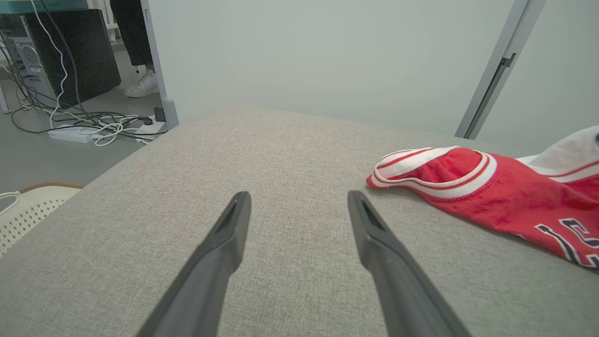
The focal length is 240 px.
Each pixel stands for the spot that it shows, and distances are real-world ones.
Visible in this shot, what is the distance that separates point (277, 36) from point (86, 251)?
0.662 m

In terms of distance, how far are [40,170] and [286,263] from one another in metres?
1.219

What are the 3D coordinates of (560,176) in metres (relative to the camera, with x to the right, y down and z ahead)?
(0.285, 0.009, 0.252)

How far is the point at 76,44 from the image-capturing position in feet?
4.448

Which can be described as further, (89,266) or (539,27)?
(539,27)

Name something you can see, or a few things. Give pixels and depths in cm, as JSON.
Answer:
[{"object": "garment", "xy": [509, 195], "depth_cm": 22.7}]

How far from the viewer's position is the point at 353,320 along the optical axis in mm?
171

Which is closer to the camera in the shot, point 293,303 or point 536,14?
point 293,303

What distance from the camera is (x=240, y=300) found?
0.179 m

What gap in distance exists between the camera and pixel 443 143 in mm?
407

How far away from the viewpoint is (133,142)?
3.658 ft

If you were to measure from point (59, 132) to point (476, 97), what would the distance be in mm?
1649

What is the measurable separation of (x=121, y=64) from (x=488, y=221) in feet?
8.660

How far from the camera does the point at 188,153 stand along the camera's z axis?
0.334 meters

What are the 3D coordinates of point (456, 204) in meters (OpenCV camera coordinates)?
(0.157, 0.036, 0.241)

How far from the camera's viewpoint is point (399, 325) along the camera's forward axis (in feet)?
0.185

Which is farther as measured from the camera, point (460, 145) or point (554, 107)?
point (554, 107)

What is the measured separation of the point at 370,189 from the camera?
0.277 meters
